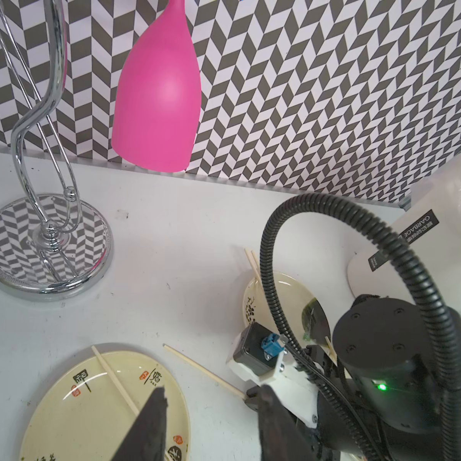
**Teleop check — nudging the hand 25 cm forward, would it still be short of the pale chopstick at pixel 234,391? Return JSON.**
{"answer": false}

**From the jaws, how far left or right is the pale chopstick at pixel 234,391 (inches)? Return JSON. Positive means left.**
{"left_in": -1.7}

